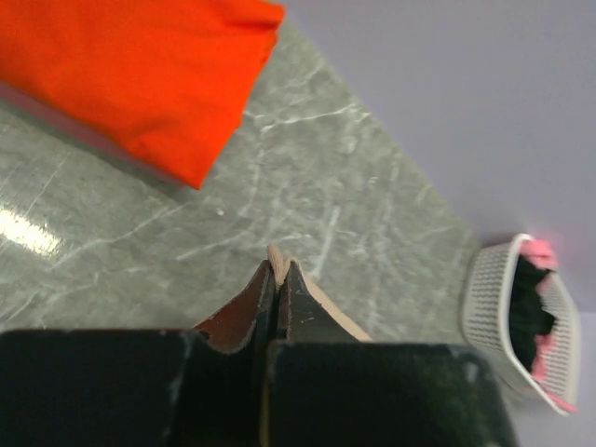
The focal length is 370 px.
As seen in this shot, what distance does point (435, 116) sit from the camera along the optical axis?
1.692 feet

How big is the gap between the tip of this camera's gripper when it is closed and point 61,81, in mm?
216

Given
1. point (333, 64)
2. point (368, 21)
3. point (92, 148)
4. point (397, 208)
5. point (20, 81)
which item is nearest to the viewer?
point (20, 81)

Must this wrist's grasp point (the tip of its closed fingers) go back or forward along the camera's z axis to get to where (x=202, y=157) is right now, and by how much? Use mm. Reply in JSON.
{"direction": "forward", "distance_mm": 161}

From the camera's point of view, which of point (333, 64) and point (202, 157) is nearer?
point (202, 157)

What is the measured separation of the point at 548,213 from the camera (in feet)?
1.947

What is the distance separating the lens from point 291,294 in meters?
0.105

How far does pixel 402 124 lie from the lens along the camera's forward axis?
0.549 m

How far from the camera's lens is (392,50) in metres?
0.455

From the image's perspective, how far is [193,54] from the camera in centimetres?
30.1

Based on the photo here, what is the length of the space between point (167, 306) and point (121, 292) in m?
0.042

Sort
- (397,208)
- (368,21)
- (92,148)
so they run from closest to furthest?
(92,148), (368,21), (397,208)

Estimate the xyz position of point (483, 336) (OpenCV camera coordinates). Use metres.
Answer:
(0.311, 0.184, 0.602)

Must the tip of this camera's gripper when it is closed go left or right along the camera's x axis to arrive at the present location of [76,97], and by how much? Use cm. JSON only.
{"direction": "left", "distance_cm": 14.7}

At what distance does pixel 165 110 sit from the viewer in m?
0.286

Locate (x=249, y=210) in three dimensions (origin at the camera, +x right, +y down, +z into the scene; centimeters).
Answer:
(-5.2, -1.6, 40.0)

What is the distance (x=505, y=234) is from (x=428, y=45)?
0.413 metres

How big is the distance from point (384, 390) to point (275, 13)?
14.85 inches

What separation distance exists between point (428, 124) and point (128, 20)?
0.411 meters

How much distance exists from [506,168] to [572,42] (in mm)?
205

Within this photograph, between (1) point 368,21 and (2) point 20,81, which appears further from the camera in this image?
(1) point 368,21

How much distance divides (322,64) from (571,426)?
82.7 cm

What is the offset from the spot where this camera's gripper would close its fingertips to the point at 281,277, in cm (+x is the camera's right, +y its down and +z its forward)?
(0.1, 0.0, -2.7)

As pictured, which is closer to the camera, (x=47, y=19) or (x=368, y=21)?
(x=47, y=19)

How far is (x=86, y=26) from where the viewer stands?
0.258 metres

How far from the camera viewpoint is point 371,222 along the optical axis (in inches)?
20.62

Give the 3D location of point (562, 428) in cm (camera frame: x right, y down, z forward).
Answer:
(53.1, 40.5, 72.0)
